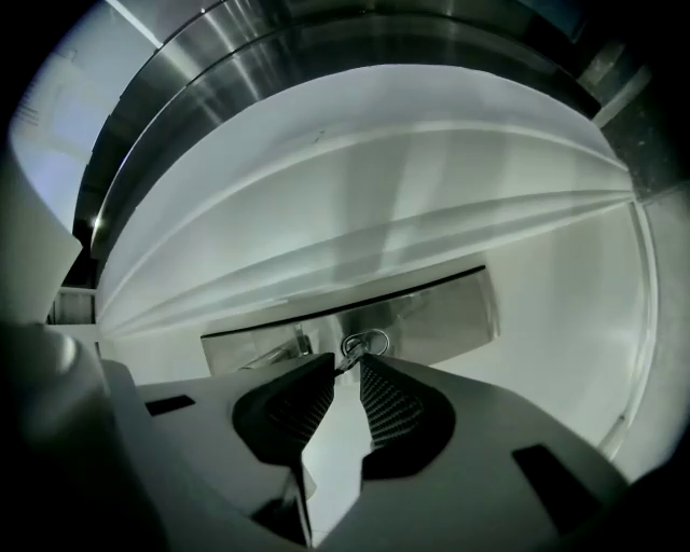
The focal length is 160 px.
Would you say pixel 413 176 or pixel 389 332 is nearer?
pixel 413 176

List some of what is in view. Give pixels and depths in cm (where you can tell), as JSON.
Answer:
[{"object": "steel lock plate", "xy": [431, 313], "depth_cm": 12.4}, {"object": "small ring", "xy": [367, 344]}]

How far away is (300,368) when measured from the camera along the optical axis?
7.9cm

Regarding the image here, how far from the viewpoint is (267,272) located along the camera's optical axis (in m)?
0.119

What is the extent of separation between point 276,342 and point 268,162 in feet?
0.509

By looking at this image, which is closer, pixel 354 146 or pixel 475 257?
pixel 354 146

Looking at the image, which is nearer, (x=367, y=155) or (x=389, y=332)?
(x=367, y=155)

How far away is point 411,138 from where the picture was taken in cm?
9.6

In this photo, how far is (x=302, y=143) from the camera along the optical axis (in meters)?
0.104

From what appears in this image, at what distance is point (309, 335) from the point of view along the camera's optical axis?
13.3 centimetres

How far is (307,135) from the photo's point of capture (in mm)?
105

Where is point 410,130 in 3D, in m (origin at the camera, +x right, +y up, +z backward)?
(0.048, 0.110, -0.095)

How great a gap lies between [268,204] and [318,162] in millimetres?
49

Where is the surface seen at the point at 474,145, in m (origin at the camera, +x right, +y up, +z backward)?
(0.105, 0.107, -0.091)

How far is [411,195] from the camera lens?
104 millimetres

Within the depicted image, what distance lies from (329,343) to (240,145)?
0.225 m

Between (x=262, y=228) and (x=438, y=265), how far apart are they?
14.6 cm

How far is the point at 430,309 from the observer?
0.124 meters
